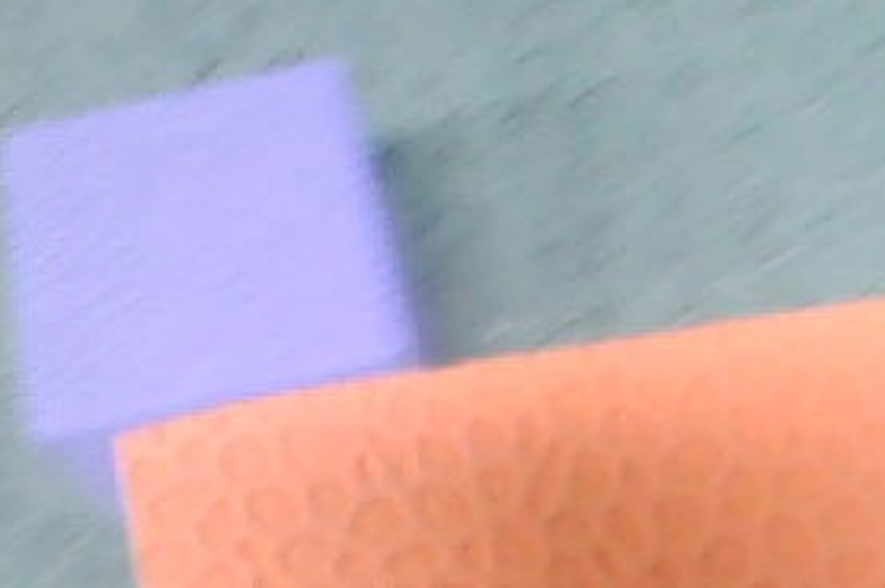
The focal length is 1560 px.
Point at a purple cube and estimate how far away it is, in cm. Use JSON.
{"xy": [202, 250], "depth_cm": 25.6}
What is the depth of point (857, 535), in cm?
11.0
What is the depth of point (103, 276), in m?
0.256
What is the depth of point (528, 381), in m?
0.109
